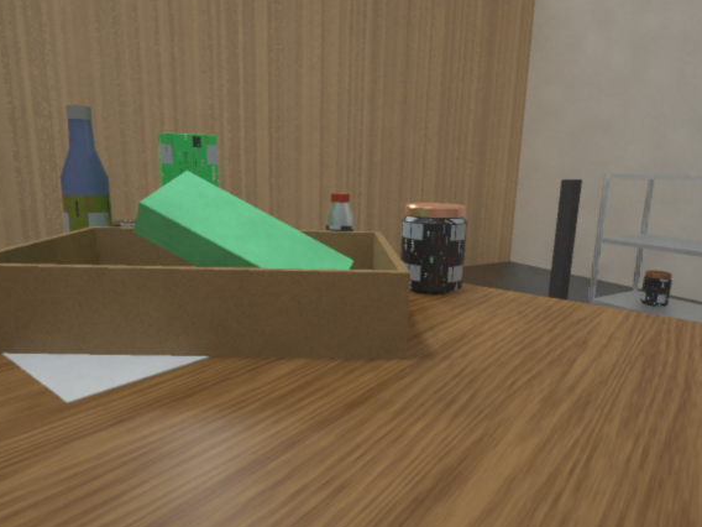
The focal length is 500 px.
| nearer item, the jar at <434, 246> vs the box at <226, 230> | The box |
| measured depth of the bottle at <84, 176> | 65 centimetres |
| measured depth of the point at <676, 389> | 38 centimetres |
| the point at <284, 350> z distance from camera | 42 centimetres |
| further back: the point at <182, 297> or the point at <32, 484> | The point at <182, 297> |
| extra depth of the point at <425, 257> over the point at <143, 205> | 17 centimetres |
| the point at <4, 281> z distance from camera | 40 centimetres |
